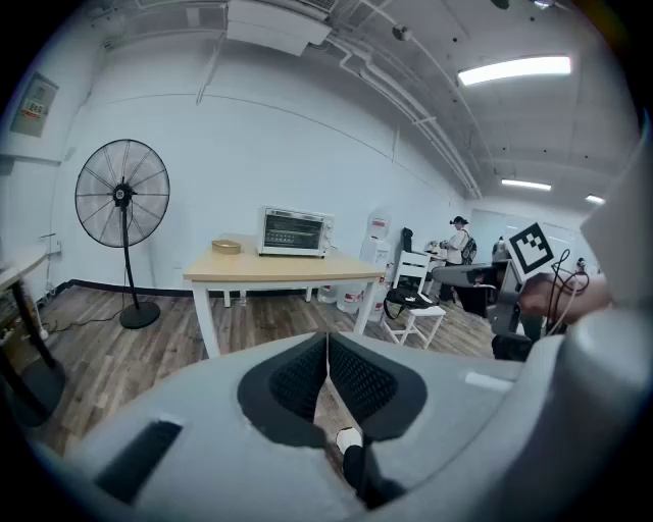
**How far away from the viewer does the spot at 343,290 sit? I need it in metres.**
about 1.755m

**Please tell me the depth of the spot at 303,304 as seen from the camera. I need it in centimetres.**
about 179.7cm

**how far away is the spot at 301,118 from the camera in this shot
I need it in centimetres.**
about 136.7cm

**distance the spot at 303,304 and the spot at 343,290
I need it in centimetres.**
about 50.8cm

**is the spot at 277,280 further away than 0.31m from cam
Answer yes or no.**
yes

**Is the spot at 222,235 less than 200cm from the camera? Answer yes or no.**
yes

